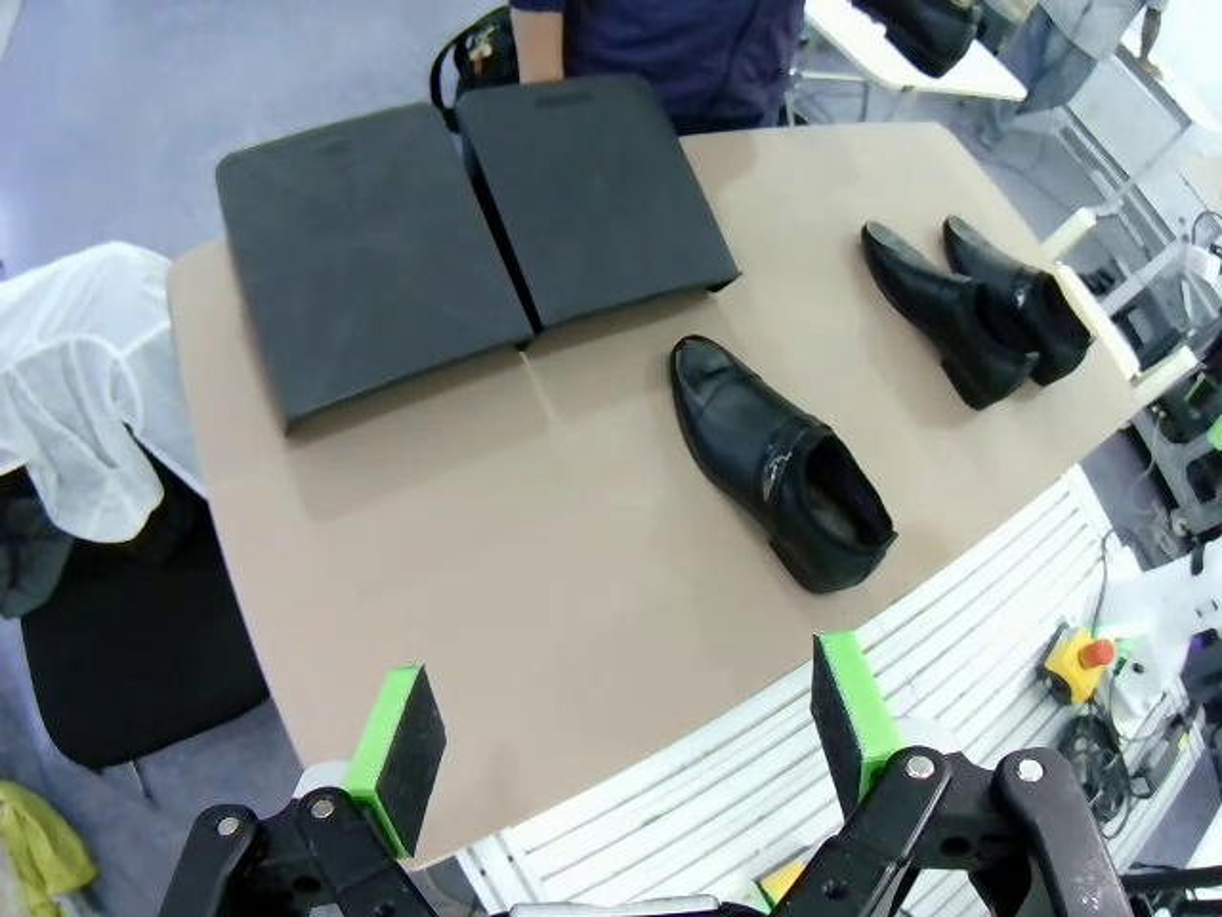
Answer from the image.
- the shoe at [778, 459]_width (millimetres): 100
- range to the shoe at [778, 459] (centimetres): 56
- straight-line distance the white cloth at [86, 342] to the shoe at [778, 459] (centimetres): 84
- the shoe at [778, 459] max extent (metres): 0.27
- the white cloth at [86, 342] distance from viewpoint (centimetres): 69
